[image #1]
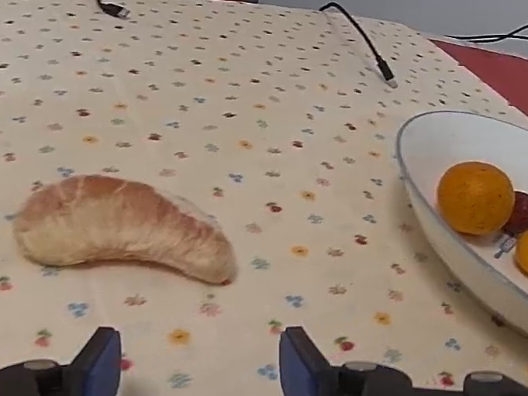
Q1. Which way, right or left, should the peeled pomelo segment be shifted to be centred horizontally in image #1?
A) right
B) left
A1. A)

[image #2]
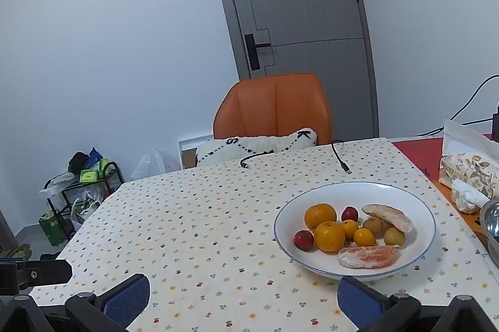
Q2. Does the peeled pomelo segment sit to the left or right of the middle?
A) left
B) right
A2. B)

